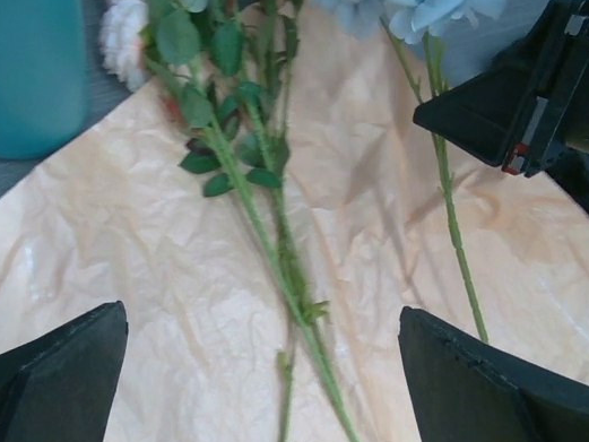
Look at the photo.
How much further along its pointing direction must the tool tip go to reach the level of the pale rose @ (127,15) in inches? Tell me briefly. The pale rose @ (127,15) is 11.0 inches ahead.
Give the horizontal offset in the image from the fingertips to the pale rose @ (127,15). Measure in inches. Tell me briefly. For the pale rose @ (127,15): 3.9 inches to the left.
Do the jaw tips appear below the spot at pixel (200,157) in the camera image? Yes.
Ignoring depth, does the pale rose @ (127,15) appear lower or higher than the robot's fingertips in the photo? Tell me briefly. In the photo, the pale rose @ (127,15) appears higher than the robot's fingertips.
